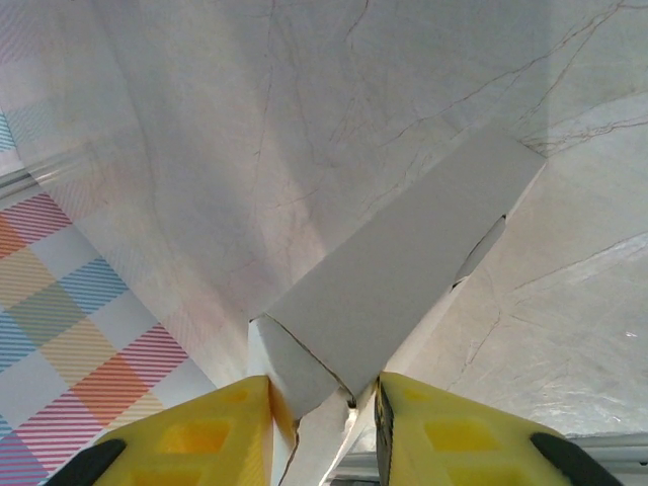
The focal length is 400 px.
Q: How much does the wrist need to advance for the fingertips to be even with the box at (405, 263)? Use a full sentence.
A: To be level with the box at (405, 263), the gripper must still advance 2.5 cm.
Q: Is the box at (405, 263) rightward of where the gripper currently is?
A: yep
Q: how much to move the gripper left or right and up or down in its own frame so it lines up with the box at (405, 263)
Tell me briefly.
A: Move 2.1 cm to the right and 2.1 cm up.
